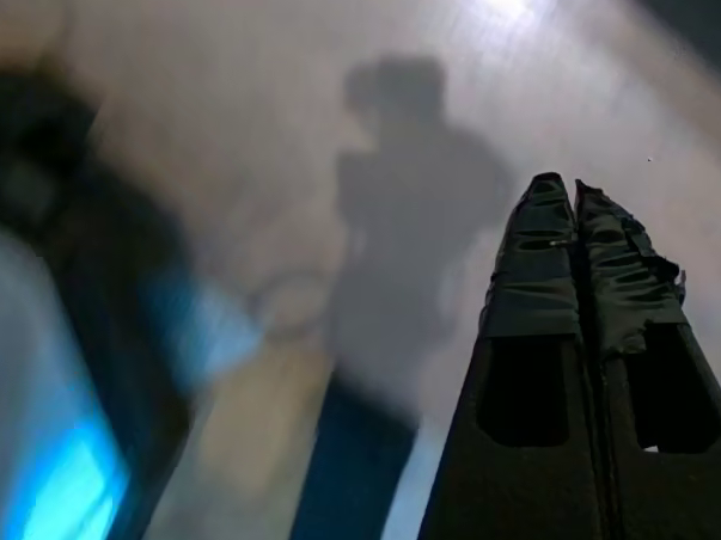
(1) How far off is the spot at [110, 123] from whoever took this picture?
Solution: Its depth is about 65.1 cm.
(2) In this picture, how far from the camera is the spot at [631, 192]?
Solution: Looks like 61.9 cm.
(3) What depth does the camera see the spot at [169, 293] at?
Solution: Approximately 67.6 cm.
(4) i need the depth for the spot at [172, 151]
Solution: The camera is 65.2 cm from the spot at [172, 151].
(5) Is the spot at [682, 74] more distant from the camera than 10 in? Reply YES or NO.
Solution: YES
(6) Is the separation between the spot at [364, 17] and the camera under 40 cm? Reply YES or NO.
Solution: NO
